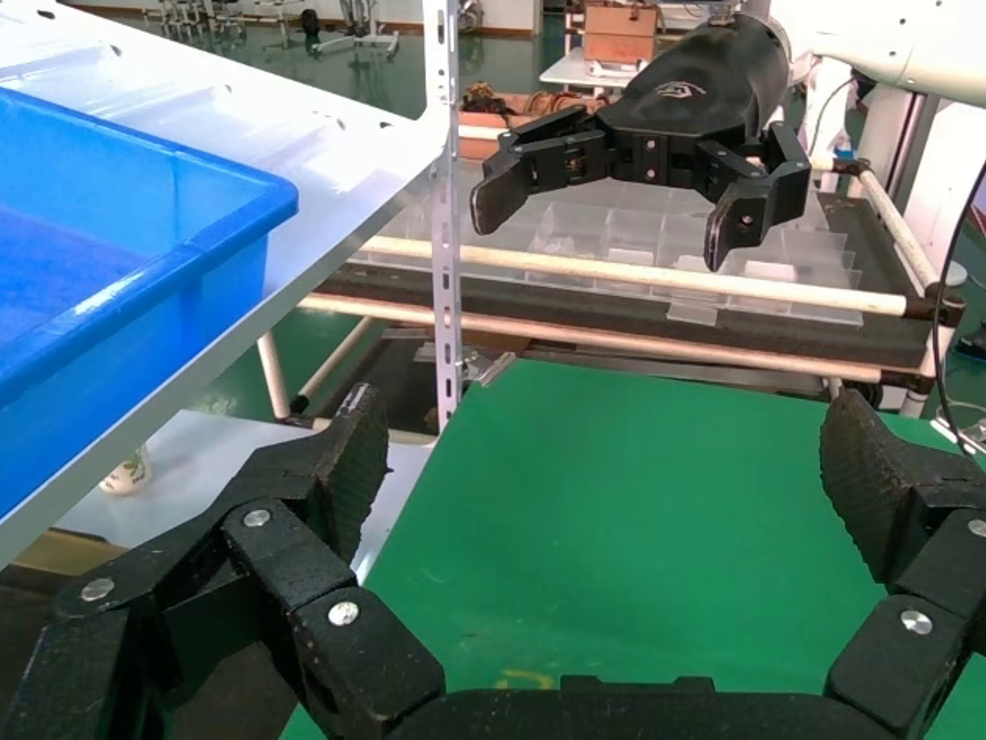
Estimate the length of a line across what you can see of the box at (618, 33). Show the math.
Physical size ≈ 29.1 cm
Endpoints: (586, 33), (655, 35)
Size in pixels = √((655 - 586)² + (35 - 33)²) = 69 px
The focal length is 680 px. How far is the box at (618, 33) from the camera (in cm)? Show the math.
Depth = focal length · physical size / size in pixels = 680 · 29.1 / 69 = 286.8 cm
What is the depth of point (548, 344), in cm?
110.0
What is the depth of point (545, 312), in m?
1.040
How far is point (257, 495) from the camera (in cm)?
11.4
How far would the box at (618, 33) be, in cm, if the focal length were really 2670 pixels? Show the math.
Depth = focal length · physical size / size in pixels = 2670 · 29.1 / 69 = 1126.0 cm
